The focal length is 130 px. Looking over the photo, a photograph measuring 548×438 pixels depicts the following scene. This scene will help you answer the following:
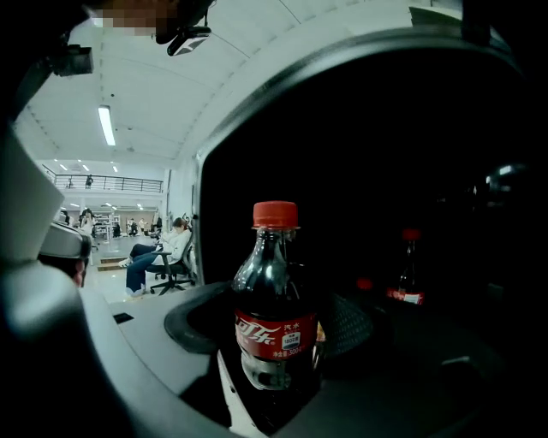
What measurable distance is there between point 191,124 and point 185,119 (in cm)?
18.3

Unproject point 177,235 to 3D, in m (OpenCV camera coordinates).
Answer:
(-1.410, 0.252, 1.552)

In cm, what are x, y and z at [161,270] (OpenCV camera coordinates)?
(-144.5, 66.0, 121.9)

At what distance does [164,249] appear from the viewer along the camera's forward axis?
1338 millimetres

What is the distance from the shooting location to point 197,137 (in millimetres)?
2199

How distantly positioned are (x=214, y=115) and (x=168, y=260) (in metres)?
2.31

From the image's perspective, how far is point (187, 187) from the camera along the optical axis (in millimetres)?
2713

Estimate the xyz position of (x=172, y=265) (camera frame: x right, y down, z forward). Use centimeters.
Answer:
(-133.6, 60.9, 132.4)

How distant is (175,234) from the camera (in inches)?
62.11

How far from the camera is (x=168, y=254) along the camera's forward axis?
1.25 m

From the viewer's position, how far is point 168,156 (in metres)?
2.83

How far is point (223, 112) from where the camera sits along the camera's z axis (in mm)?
1601

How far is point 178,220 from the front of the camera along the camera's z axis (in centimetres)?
160.3

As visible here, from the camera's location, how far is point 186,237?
1.58 meters

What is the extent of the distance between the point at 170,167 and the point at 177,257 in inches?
129.02
